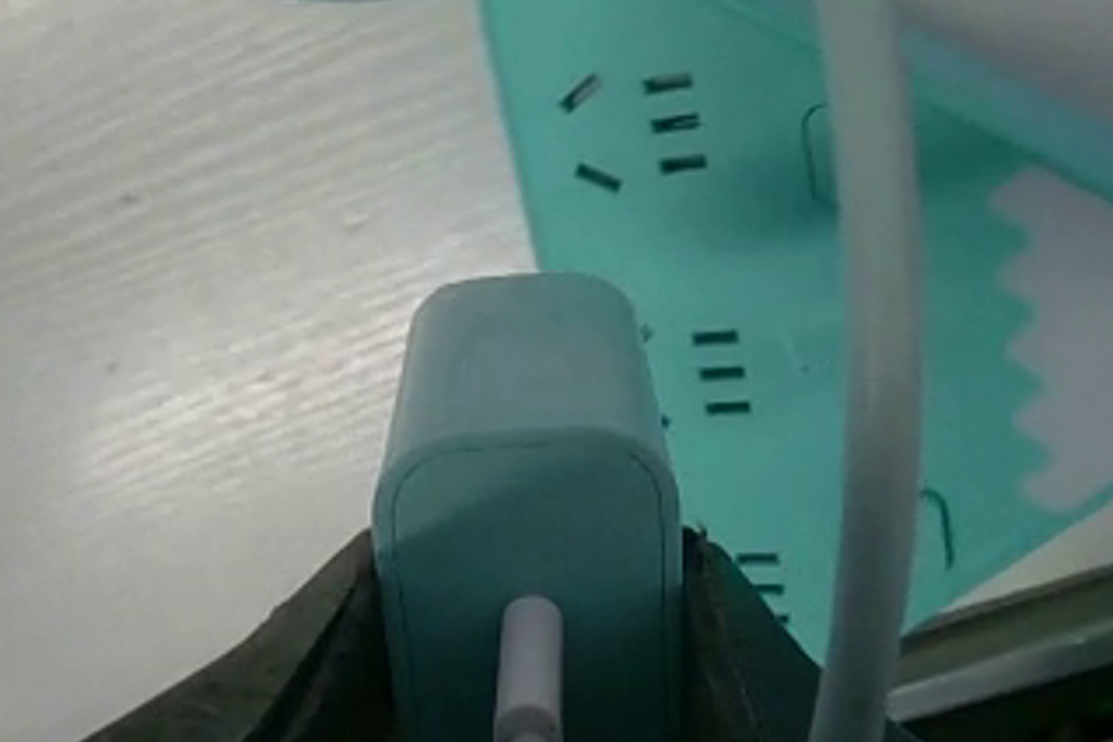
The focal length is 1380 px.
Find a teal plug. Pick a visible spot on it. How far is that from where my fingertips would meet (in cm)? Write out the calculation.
Where the fingertips would meet: at (542, 573), depth: about 14.9 cm
Teal plug: at (530, 477), depth: about 12.1 cm
Ahead = object depth - fingertip depth = 12.1 - 14.9 = -2.8 cm
Right of the fingertips: about 0.0 cm
Down from the fingertips: about -1.2 cm
Straight-line distance = sqrt(ahead^2 + right^2 + down^2) = sqrt((-2.8)^2 + 0.0^2 + (-1.2)^2) = 3.0 cm
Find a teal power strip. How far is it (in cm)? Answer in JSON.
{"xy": [1111, 295], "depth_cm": 20.0}
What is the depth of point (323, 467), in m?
0.280
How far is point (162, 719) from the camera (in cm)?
9.4
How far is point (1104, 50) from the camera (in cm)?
23.0
